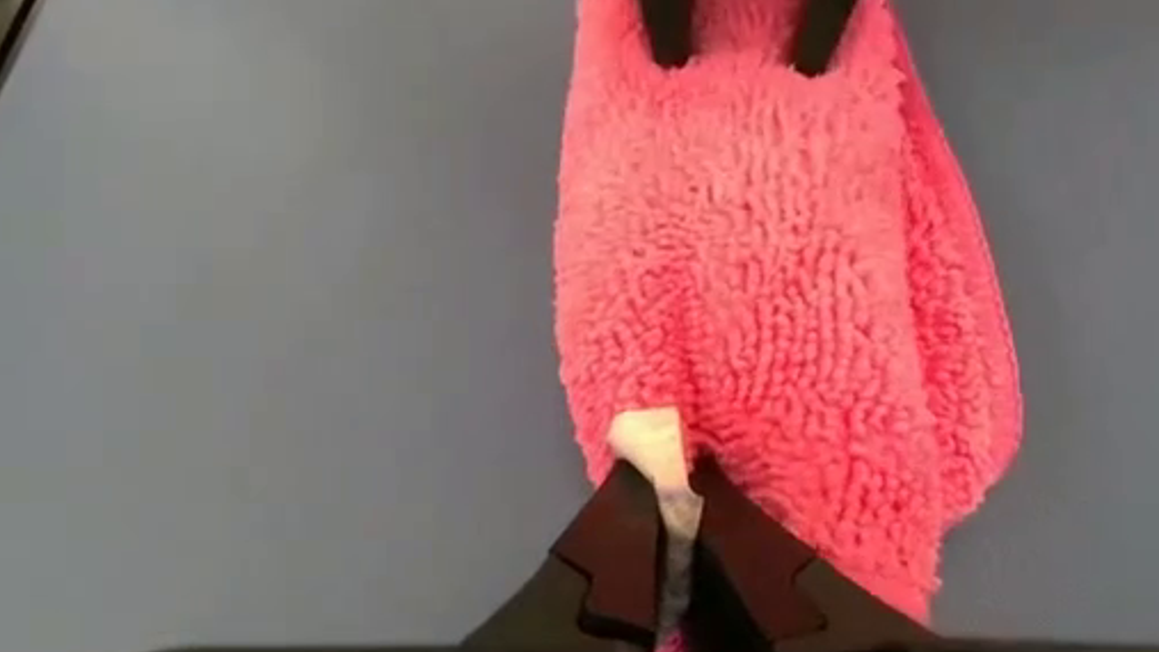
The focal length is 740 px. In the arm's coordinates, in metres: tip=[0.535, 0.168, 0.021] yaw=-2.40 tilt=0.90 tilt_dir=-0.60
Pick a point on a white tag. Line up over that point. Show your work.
White tag: pixel (645, 449)
Where the gripper would land: (673, 529)
Gap right in the picture ≈ 0.001 m
Gap up in the picture ≈ 0.004 m
Picture right, in the arm's axes = (cos(yaw), sin(yaw)) = (cos(-2.40), sin(-2.40)) = (-0.737, -0.675)
Picture up, in the arm's axes = (-sin(yaw), cos(yaw)) = (0.675, -0.737)
Move = gap right × picture right + gap up × picture up = 0.001 × (-0.737, -0.675) + 0.004 × (0.675, -0.737) = (0.002, -0.004) m
New position = tip + move = (0.535, 0.168) + (0.002, -0.004) = (0.537, 0.164) m
Distance to move = √(0.002² + (-0.004)²) = 0.004 m
Lined up before the move (within 0.02 m)? 0.004 < 0.02, so yes
